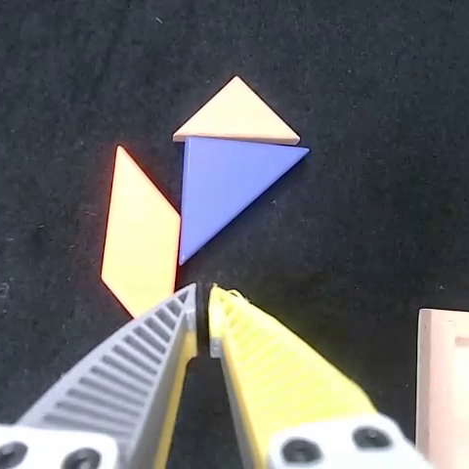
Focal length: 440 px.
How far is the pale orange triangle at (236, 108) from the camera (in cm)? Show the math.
Real span ≈ 2.4 cm
Endpoints: (236, 138), (238, 76)
Apparent span = √((238 − 236)² + (138 − 76)²) = 62 px
Depth = focal length × real span ÷ apparent span = 440 × 2.4 ÷ 62 = 17.0 cm
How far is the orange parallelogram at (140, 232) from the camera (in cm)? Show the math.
Real span ≈ 2.6 cm
Endpoints: (106, 229), (178, 237)
Apparent span = √((178 − 106)² + (237 − 229)²) = 72 px
Depth = focal length × real span ÷ apparent span = 440 × 2.6 ÷ 72 = 15.9 cm
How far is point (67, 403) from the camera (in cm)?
8.5
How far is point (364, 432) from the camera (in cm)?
7.5
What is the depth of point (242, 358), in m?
0.103
